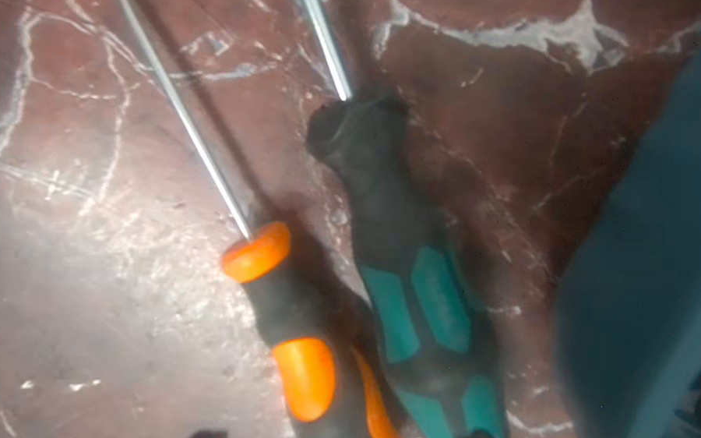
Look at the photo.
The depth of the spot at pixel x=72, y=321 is 16.0 cm.
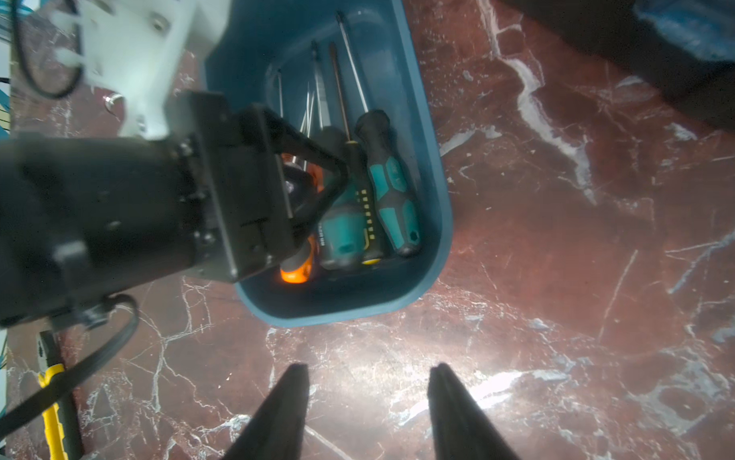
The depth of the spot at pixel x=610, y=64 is 17.8 cm.
